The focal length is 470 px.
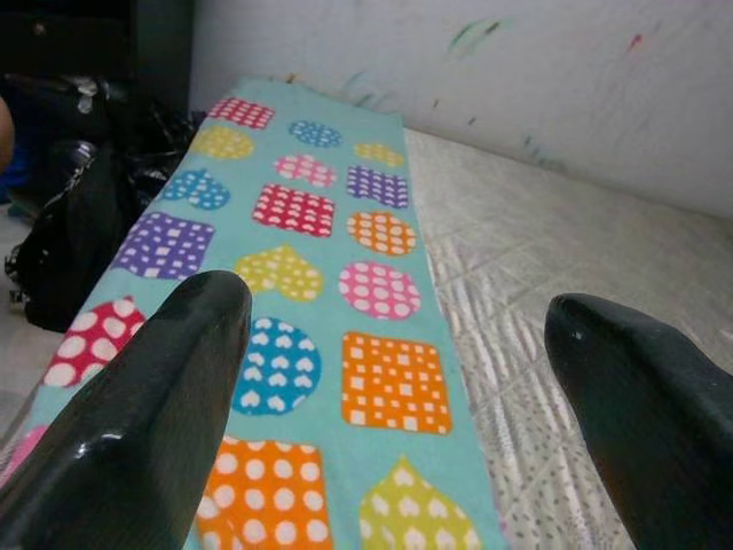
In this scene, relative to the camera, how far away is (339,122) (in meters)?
1.136

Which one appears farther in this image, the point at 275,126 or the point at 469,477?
the point at 275,126

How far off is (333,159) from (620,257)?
2.231 feet

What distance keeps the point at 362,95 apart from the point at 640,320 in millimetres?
1288

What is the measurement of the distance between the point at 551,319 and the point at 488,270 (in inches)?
29.58

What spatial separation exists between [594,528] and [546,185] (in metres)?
0.964

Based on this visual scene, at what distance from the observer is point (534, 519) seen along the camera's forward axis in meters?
0.478

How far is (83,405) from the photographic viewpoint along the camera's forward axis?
58mm

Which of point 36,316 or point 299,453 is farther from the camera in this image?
point 36,316

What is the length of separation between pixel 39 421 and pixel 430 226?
674mm

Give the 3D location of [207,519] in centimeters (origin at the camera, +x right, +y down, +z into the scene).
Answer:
(-13.5, 20.4, 37.5)

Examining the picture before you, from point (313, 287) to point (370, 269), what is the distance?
110 mm

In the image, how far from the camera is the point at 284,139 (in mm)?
975

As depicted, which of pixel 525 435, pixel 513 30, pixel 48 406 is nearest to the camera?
pixel 48 406

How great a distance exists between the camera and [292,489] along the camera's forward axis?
1.391 feet

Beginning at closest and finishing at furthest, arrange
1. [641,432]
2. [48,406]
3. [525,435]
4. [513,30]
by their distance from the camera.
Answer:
[641,432], [48,406], [525,435], [513,30]

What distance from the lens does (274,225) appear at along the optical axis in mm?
736

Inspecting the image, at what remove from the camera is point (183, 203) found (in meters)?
0.709

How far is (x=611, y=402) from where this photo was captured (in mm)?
77

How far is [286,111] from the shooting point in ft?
3.563

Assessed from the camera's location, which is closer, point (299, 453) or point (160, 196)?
point (299, 453)

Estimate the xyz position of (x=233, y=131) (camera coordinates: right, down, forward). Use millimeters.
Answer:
(-281, -288, 930)

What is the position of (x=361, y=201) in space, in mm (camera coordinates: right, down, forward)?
(-19, -137, 877)
